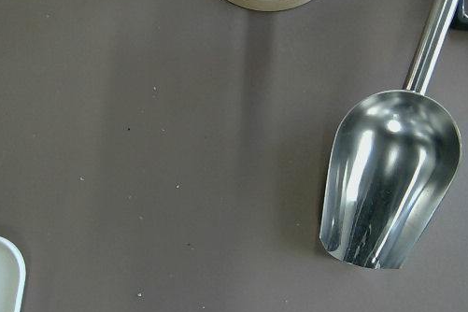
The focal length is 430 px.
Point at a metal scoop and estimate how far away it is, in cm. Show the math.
Location: (395, 156)
Edges: (361, 102), (460, 151)
Span in pixels = sqrt((460 - 361)^2 + (151 - 102)^2) = 110 px
Physical span: about 8.5 cm
Distance from the camera = focal length * physical span / span in pixels = 430 * 8.5 / 110 = 33.2 cm
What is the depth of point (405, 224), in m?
0.346
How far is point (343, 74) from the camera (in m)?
0.390
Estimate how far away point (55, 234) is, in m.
0.377
